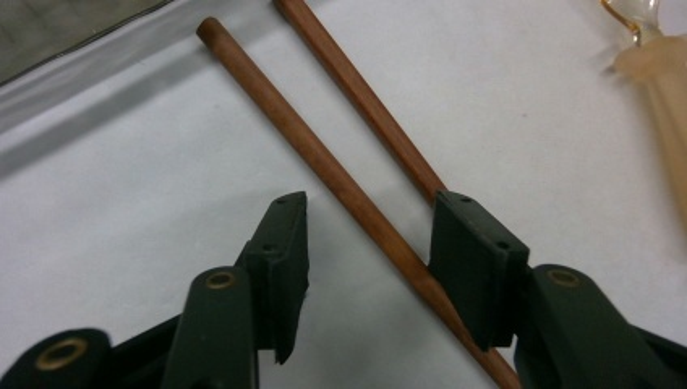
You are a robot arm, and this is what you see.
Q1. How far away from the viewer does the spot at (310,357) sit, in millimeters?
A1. The spot at (310,357) sits about 105 mm away.

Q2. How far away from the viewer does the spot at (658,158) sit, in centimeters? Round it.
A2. 13 cm.

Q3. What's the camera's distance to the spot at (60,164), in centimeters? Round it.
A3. Looks like 11 cm.

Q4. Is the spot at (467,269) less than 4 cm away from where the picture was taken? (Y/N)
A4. N.

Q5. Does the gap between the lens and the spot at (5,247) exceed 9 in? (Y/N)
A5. N.

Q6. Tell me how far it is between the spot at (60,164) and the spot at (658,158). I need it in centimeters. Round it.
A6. About 20 cm.

